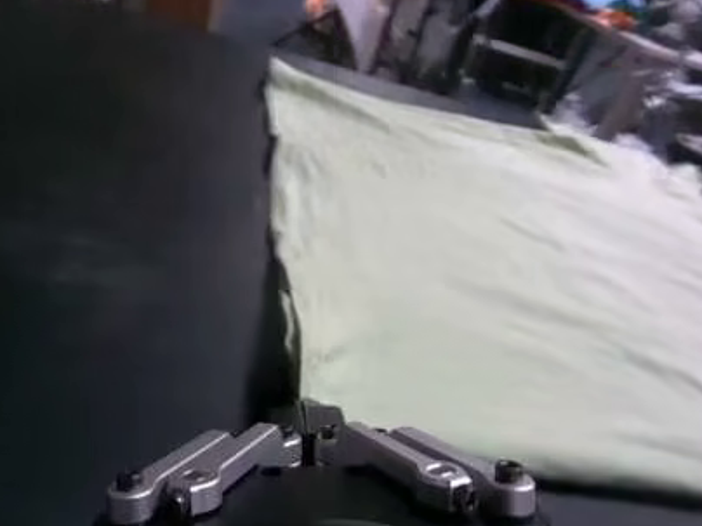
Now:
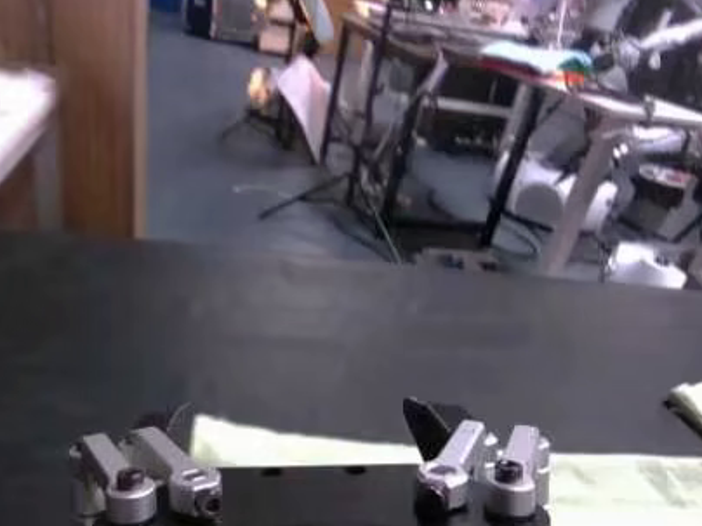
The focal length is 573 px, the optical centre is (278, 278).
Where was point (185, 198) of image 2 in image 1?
hidden
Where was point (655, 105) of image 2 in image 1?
[693, 52]
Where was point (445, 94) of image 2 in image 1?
[502, 38]
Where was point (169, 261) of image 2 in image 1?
[248, 48]
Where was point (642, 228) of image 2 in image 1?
hidden
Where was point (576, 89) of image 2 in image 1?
[618, 26]
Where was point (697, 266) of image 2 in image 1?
hidden
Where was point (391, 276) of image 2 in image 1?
[409, 91]
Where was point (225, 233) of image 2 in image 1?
hidden
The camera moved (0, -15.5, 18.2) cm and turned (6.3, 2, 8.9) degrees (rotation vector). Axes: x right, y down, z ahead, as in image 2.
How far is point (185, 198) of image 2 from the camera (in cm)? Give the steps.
Match in image 1: hidden, so can't triangulate
Depth by eye ~ 253.3 cm
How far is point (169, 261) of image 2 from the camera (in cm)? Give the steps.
Match in image 1: (248, 48)
Lens distortion: small
Without the rotation = (248, 48) rotated by (-6.3, -2, -8.9) degrees = (200, 126)
Disparity in y = 126 - 261 = -135 px
Pixels from centre = 126 - 278 = -152 px
Depth = (focal length * move down - pixels from centre * move ahead) / disparity = (573 * (-15.5) - (-152) * 18.2) / (-135) = (-8881.5 - (-2766.4)) / (-135) = -6115.1 / (-135) = 45.3 cm
